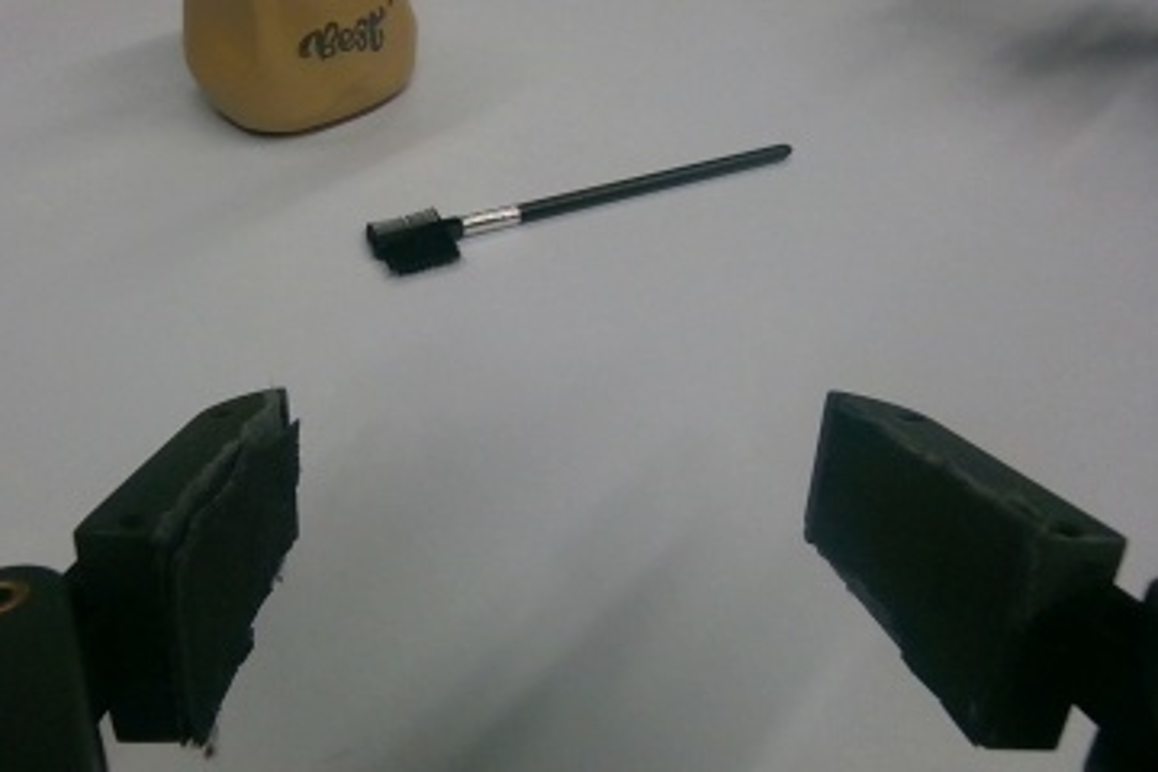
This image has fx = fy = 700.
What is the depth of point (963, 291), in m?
0.232
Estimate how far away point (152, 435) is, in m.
0.180
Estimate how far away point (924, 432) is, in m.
0.082
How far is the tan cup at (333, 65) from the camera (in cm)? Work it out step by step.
Real size ≈ 8.0 cm
Edges: (191, 65), (413, 65)
Size in the image = 413 - 191 = 222 px
Depth = focal length × real size / size in the image = 700 × 8.0 / 222 = 25.2 cm
